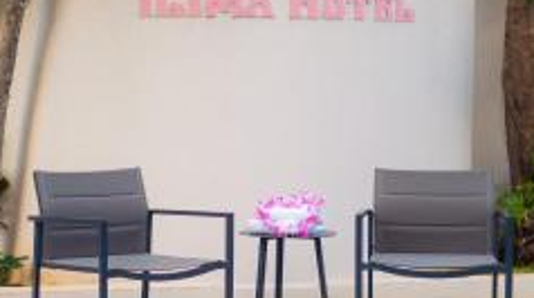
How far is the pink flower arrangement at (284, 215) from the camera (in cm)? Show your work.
Opposite edges: (254, 213), (322, 215)
Physical size ≈ 31.5 cm
Size in pixels = √((322 − 254)² + (215 − 213)²) = 68 px
Focal length ≈ 1690 px
Depth = focal length × physical size / size in pixels = 1690 × 31.5 / 68 = 782.9 cm
